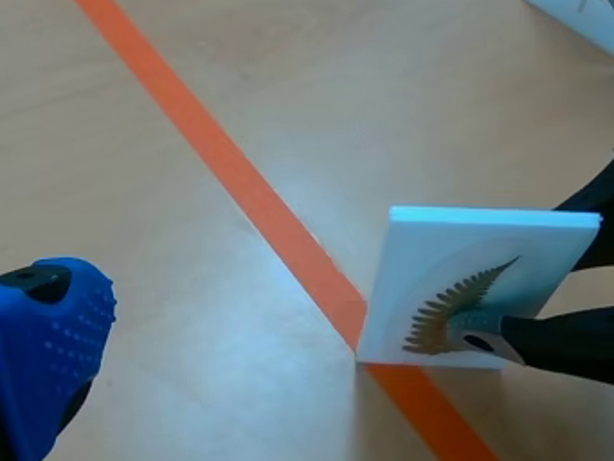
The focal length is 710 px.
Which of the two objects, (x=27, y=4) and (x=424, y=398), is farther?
(x=27, y=4)

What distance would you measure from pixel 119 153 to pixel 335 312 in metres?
0.130

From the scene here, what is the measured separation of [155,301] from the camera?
0.295 metres

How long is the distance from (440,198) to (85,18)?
8.52 inches

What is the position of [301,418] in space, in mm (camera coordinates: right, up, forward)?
(-2, -72, 269)

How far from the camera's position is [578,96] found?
1.272 ft

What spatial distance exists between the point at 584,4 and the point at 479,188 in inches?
6.12

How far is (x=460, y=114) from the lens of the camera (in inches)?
14.59

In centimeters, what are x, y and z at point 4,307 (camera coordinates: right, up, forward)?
(-3.7, -0.9, 8.8)

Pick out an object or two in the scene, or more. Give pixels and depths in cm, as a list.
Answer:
- fern-leaf card (478, 283): 23.2 cm

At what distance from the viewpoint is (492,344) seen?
238 mm

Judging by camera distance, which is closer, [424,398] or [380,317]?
[380,317]

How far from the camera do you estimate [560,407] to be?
0.279 metres

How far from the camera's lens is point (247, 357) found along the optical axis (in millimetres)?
283

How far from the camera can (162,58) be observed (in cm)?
37.9

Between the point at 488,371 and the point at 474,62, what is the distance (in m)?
0.188

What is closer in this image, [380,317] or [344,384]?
[380,317]

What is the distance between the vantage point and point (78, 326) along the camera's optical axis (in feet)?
0.340
